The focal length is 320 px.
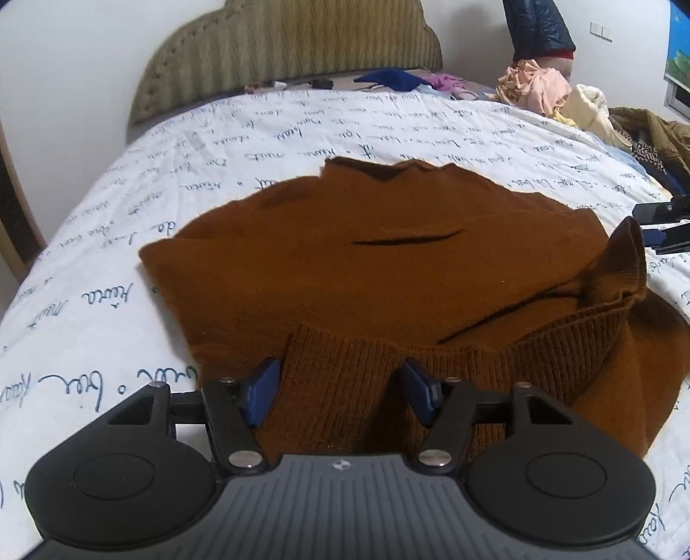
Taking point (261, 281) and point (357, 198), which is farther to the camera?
point (357, 198)

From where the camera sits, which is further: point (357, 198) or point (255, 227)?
point (357, 198)

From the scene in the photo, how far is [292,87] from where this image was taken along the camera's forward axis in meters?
0.880

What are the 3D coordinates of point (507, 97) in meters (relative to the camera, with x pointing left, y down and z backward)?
(-0.662, -0.755, -0.996)

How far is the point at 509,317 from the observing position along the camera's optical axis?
7.61 inches

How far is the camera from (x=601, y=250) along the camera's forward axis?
0.249m

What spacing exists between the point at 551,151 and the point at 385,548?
2.170 ft

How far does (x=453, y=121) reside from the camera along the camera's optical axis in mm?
519

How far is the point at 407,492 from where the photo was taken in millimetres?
51

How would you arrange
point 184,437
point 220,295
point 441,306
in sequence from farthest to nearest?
point 441,306, point 220,295, point 184,437

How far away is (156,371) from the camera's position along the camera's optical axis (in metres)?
0.152

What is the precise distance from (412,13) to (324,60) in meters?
0.806

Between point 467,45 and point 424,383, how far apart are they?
2500 millimetres

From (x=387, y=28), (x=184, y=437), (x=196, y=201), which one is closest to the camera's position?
(x=184, y=437)

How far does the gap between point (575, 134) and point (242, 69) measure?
40.98 inches

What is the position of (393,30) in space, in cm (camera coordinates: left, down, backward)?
(-28.5, -137.1, -131.5)

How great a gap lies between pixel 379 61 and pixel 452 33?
912mm

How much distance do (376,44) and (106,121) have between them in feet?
4.230

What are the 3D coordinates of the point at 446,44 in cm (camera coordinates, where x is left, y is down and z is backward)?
(-76.9, -174.4, -175.1)

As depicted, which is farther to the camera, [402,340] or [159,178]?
[159,178]

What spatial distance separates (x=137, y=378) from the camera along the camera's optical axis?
0.146 meters

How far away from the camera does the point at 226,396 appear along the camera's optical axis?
0.277ft

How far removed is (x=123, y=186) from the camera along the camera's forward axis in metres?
0.328
